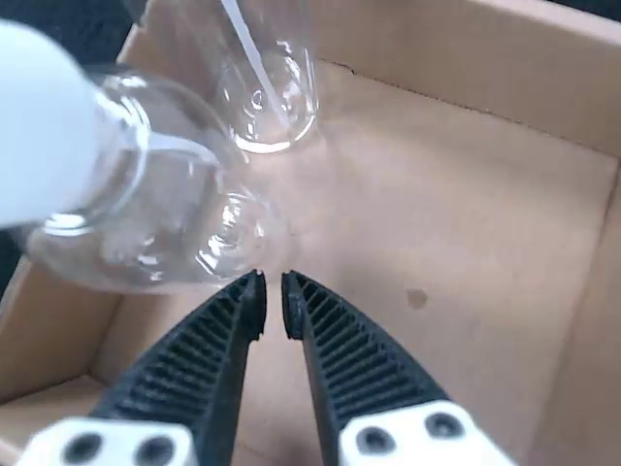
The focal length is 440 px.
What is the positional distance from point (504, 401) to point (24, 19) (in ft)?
0.78

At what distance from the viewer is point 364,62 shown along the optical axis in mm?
157

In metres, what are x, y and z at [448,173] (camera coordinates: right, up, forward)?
(0.051, 0.019, 0.156)

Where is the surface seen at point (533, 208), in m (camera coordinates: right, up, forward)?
(0.078, 0.007, 0.151)

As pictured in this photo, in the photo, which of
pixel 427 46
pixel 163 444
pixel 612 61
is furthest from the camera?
pixel 427 46

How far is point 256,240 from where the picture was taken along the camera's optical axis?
15.9 centimetres

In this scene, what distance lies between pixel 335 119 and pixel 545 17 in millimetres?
74

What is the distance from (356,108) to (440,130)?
3.1cm

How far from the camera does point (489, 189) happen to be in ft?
0.50

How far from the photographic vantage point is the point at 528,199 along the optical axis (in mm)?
152

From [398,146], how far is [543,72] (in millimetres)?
50

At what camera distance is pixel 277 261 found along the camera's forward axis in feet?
0.52

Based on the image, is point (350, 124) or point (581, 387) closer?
point (581, 387)

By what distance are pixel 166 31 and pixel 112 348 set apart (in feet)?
0.36

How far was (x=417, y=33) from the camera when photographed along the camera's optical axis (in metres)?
0.13

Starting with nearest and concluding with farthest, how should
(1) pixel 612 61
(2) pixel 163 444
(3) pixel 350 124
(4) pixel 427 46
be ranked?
(2) pixel 163 444
(1) pixel 612 61
(4) pixel 427 46
(3) pixel 350 124

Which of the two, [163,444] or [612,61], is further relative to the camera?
[612,61]

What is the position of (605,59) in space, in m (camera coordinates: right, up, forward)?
(0.076, 0.043, 0.111)

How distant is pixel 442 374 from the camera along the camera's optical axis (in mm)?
146

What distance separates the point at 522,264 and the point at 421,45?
3.11 inches

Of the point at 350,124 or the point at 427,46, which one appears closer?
the point at 427,46

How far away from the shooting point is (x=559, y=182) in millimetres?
151

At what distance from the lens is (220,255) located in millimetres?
159
